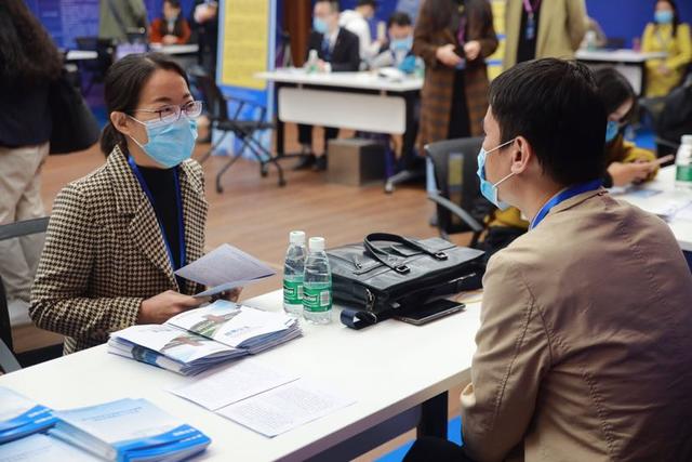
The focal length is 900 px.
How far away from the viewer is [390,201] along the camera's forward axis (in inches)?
273

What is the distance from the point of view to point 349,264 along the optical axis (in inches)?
94.7

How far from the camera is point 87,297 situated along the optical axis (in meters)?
2.43

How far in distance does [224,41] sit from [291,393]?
7.39 meters

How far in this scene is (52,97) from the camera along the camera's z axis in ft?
12.5

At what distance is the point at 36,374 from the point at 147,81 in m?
0.93

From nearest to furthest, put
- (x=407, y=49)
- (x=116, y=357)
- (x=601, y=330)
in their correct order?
(x=601, y=330)
(x=116, y=357)
(x=407, y=49)

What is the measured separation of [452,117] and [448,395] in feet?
13.9

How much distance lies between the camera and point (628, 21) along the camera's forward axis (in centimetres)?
1149

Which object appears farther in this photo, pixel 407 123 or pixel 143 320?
pixel 407 123

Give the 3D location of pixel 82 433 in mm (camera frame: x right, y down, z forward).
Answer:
(-466, 358, 1601)

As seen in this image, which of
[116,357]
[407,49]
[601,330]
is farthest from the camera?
[407,49]

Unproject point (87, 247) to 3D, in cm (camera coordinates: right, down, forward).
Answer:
(-68, 4, 236)

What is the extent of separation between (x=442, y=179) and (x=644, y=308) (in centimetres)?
232

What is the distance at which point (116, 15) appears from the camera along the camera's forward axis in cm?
1194

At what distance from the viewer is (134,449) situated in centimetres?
153

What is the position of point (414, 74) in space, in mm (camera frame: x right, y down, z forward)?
(586, -1339, 7727)

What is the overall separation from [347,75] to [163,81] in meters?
5.43

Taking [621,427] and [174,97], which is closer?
[621,427]

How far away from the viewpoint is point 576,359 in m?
1.56

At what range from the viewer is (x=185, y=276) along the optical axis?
2270 millimetres

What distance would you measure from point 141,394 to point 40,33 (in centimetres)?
226

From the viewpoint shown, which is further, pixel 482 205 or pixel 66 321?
pixel 482 205
